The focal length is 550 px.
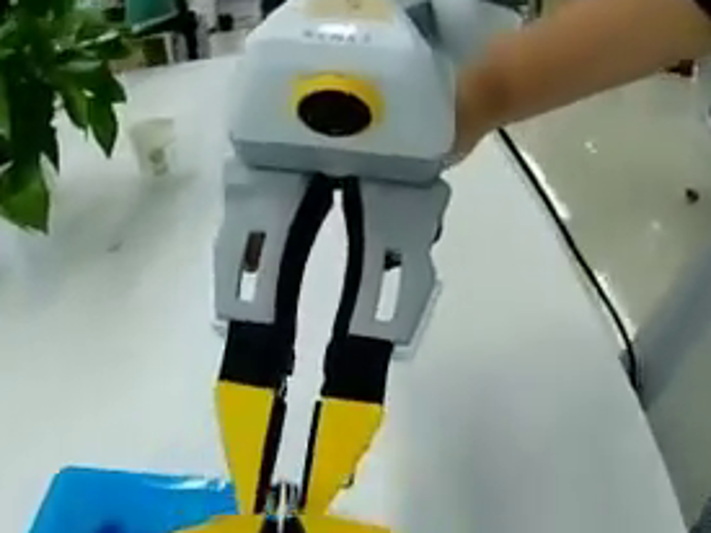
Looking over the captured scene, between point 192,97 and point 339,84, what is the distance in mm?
1136

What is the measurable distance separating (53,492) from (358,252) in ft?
0.686

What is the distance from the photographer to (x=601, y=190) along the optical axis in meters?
2.457

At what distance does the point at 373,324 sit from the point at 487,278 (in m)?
0.328

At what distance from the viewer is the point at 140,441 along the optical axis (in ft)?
1.117

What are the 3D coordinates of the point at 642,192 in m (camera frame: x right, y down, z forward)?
(1.425, -0.356, 2.412)

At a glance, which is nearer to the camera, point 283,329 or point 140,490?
point 283,329

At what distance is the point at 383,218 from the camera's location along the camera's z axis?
0.637 feet

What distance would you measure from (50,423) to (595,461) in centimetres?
38.5

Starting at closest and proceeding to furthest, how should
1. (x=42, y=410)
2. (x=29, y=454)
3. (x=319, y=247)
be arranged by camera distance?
(x=29, y=454) < (x=42, y=410) < (x=319, y=247)

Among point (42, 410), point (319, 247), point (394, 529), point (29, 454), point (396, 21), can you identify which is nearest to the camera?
point (396, 21)

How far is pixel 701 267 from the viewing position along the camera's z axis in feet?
1.088

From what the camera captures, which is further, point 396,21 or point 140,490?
point 140,490

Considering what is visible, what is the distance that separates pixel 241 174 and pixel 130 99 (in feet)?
3.988

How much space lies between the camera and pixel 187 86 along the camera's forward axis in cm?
127.8

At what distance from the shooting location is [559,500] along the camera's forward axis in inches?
11.37

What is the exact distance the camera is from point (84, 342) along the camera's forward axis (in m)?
0.434

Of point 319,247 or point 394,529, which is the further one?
point 319,247

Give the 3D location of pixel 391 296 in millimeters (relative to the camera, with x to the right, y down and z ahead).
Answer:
(13, 10, 190)

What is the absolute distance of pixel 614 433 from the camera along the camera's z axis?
1.069ft

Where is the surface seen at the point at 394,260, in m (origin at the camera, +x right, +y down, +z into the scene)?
(0.014, -0.002, 0.193)

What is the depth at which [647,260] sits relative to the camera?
6.321 feet

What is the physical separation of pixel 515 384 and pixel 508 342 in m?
0.046
